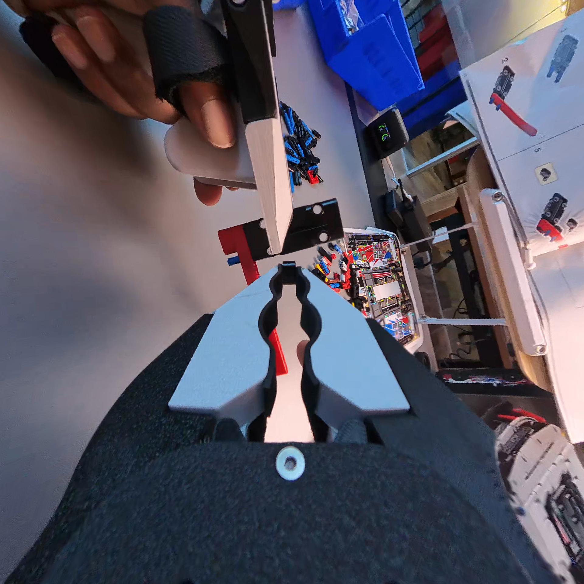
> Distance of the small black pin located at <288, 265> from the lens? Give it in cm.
Roughly 13.6 centimeters.
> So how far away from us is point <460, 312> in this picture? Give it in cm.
It's 151.4 centimeters away.
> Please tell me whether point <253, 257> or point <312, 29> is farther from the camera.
Point <312, 29>, it's more distant.
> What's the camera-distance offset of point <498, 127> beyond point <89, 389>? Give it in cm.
16.5 centimeters farther.
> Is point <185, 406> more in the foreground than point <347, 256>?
Yes
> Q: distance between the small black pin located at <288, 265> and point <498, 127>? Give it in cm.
That's roughly 33.1 centimeters.
